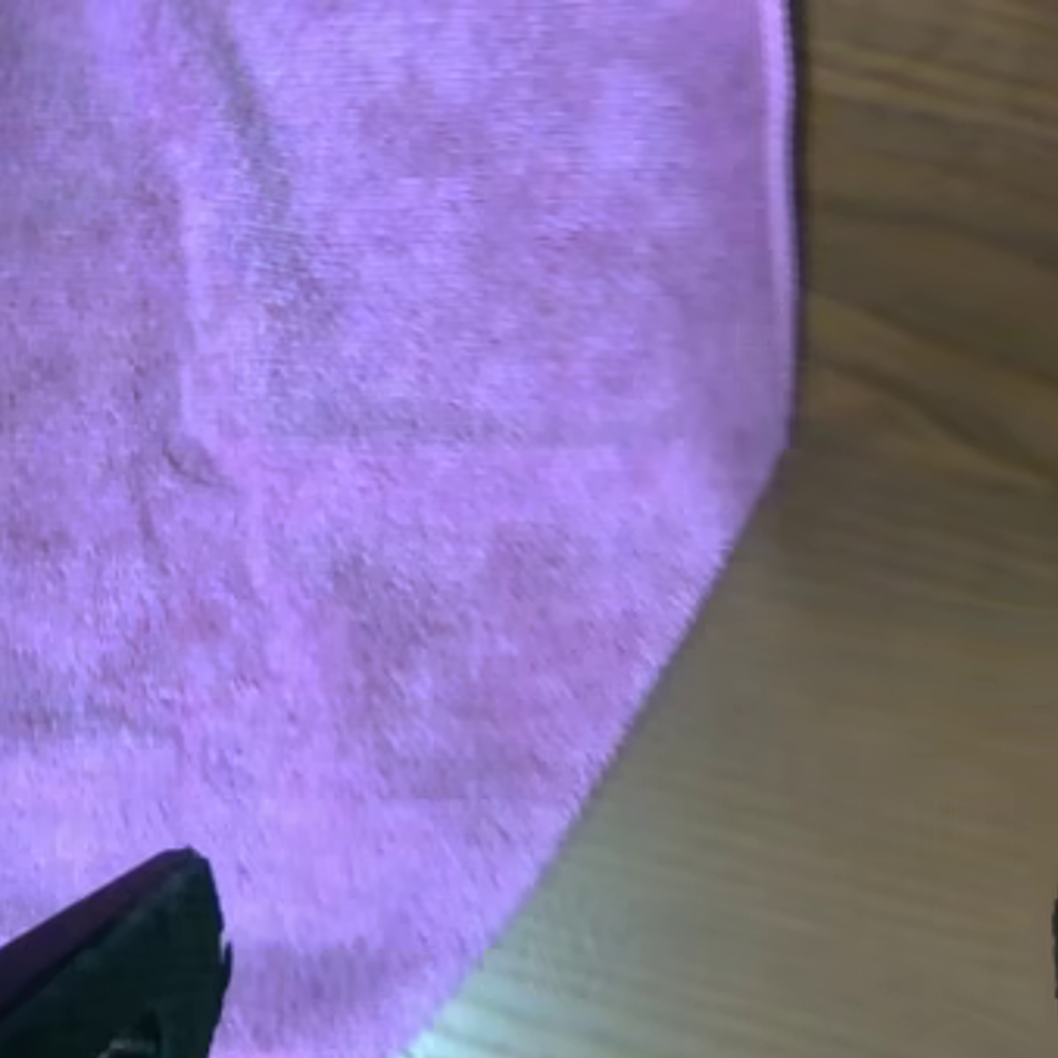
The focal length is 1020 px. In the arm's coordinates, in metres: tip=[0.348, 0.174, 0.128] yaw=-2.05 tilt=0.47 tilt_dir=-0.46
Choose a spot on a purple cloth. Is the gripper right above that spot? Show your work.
Purple cloth: pixel (213, 329)
Spot straight below the gripper: (631, 732)
Error right in the picture ≈ -0.098 m
Error up in the picture ≈ 0.092 m
Picture right, in the arm's axes = (cos(yaw), sin(yaw)) = (cos(-2.05), sin(-2.05)) = (-0.461, -0.887)
Picture up, in the arm's axes = (-sin(yaw), cos(yaw)) = (0.887, -0.461)
Move = error right × picture right + error up × picture up = -0.098 × (-0.461, -0.887) + 0.092 × (0.887, -0.461) = (0.127, 0.045) m
Goal = tip + move = (0.348, 0.174) + (0.127, 0.045) = (0.475, 0.219) m
Distance to move = √(0.127² + 0.045²) = 0.135 m
Lined up (within 0.02 m)? 0.135 ≥ 0.02, so no
